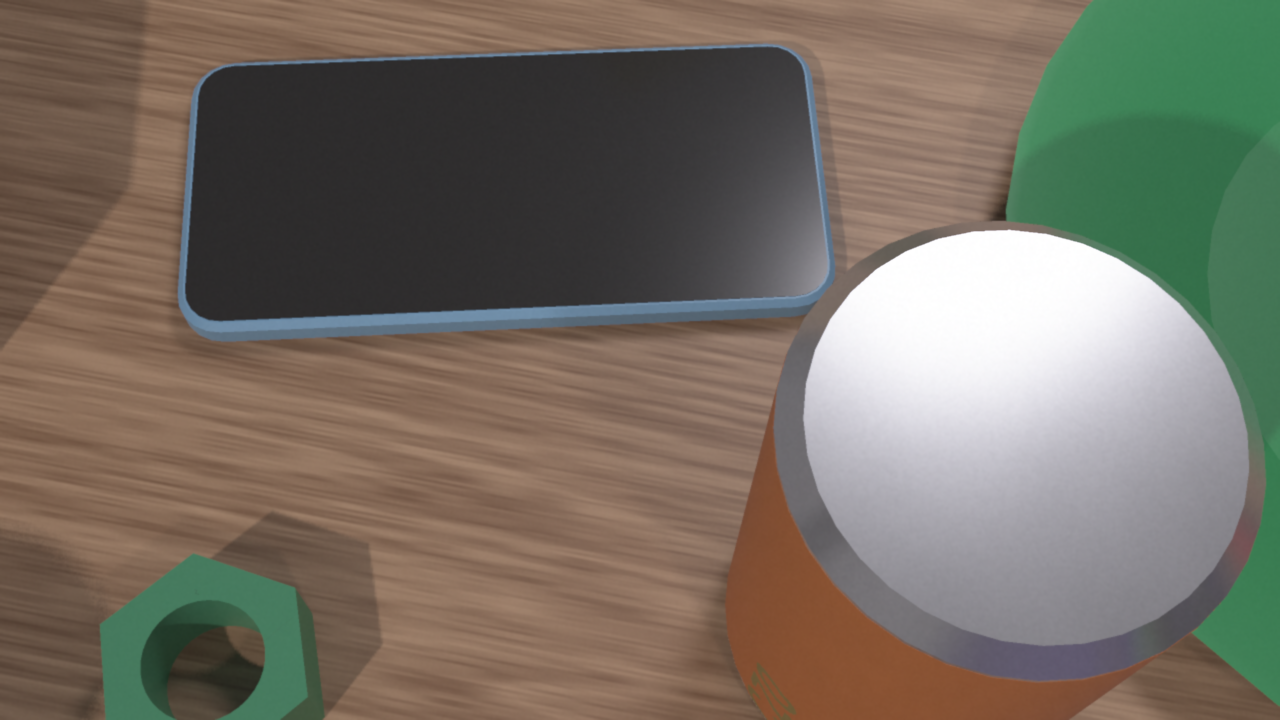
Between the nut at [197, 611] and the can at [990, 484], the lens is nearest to the can.
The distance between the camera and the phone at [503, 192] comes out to 36.0 centimetres.
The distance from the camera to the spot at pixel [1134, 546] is 22.1 centimetres.
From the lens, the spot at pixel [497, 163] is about 36.3 centimetres away.
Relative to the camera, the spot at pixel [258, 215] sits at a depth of 35.6 centimetres.
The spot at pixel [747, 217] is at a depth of 35.8 centimetres.
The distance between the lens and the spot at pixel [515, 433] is 34.4 centimetres.
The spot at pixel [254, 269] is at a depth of 35.0 centimetres.
